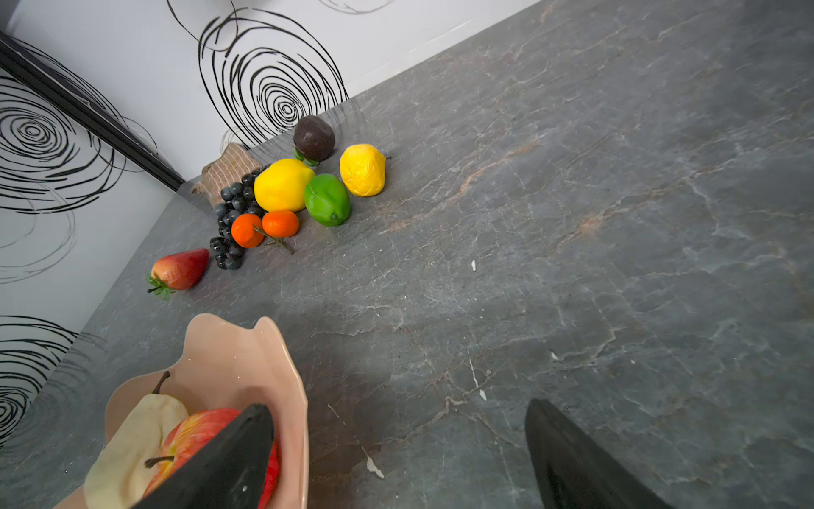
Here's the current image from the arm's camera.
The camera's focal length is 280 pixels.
- gripper axis vs the green lime at (x=326, y=195): inside 3.2 cm?
- no
- how far is the bowl at (x=233, y=370) off the gripper centerline, left or right? Use a full sentence.
- The sideways correction needed to align the end effector with the bowl at (x=233, y=370) is 14.3 cm left.
- How far are you from the red apple at (x=199, y=428)? Measure from the fingertips. Use a full sentence.
- The separation between the fingertips and the red apple at (x=199, y=428) measures 15.5 cm.
- Tool tip moves 50 cm along its heading. Still short of the green lime at (x=326, y=195) afterwards?
- no
- Whether the lemon at (x=281, y=183) is to the gripper's right.
- no
- How much more must the gripper move forward for its fingers to be level with the bowl at (x=233, y=370)? Use a full sentence.
- Depth-wise, along the approach, the bowl at (x=233, y=370) lies in front of the fingers by 12.1 cm.
